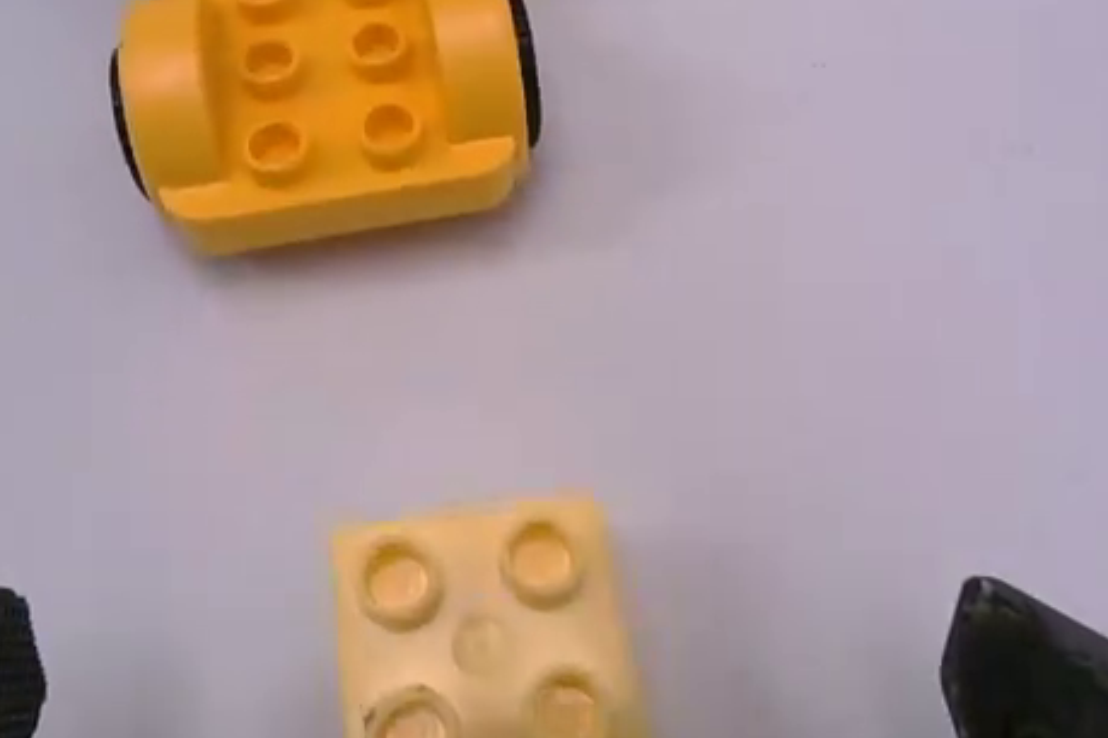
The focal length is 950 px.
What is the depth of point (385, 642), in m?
0.100
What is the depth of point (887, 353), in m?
0.137
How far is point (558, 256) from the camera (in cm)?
14.7
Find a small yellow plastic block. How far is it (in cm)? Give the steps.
Pixel: (496, 724)
Endpoints: (343, 695), (635, 677)
Span in the image = √((635 - 343)² + (695 - 677)²) = 293 px
Physical span ≈ 3.0 cm
Depth = focal length · physical span / span in the image = 950 · 3.0 / 293 = 9.7 cm
